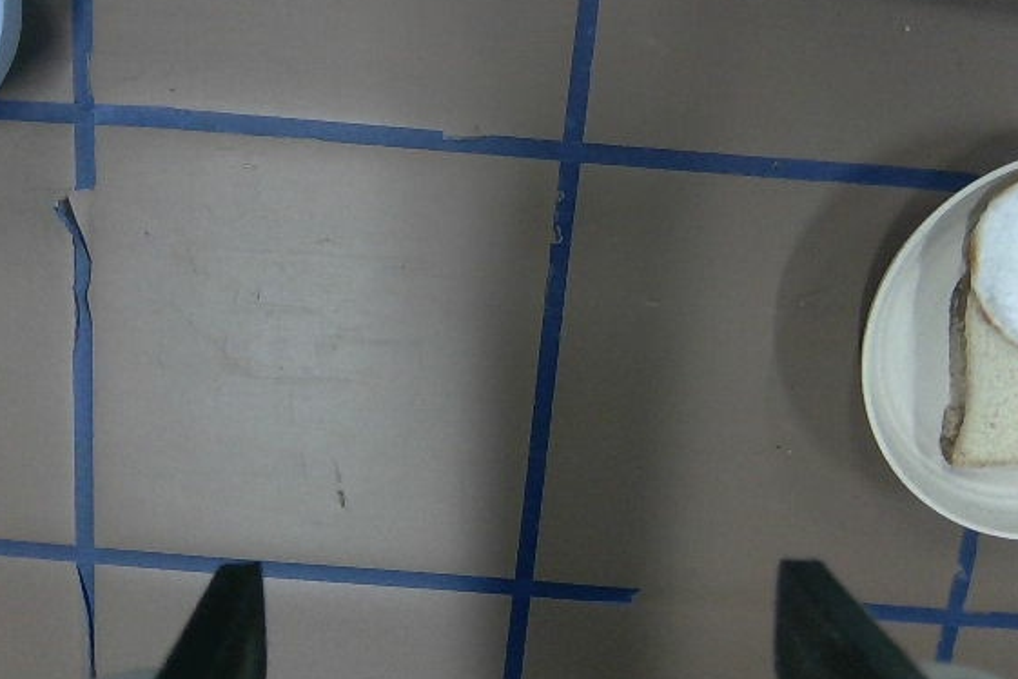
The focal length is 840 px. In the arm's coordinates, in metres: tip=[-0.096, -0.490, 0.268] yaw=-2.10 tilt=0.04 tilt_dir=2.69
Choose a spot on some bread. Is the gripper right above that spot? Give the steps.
Bread: pixel (984, 414)
Where the gripper would land: (473, 311)
Error right in the picture ≈ 0.256 m
Error up in the picture ≈ -0.056 m
Picture right, in the arm's axes = (cos(yaw), sin(yaw)) = (cos(-2.10), sin(-2.10)) = (-0.505, -0.863)
Picture up, in the arm's axes = (-sin(yaw), cos(yaw)) = (0.863, -0.505)
Move = error right * picture right + error up * picture up = 0.256 * (-0.505, -0.863) + (-0.056) * (0.863, -0.505) = (-0.178, -0.193) m
Goal = tip + move = (-0.096, -0.490) + (-0.178, -0.193) = (-0.274, -0.683) m
Length of the move = sqrt((-0.178)^2 + (-0.193)^2) = 0.263 m
Lined up (within 0.02 m)? 0.263 >= 0.02, so no
